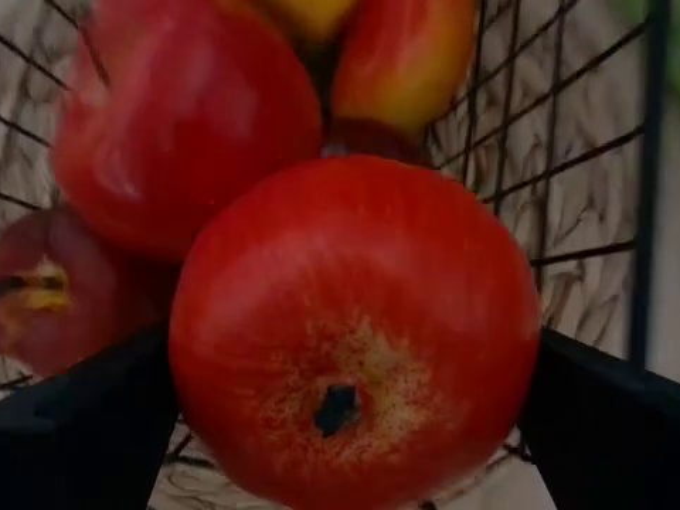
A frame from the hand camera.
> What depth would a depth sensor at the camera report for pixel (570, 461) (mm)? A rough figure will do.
Roughly 83 mm.
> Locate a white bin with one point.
Not found.
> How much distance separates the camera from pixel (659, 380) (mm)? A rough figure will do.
Roughly 76 mm.
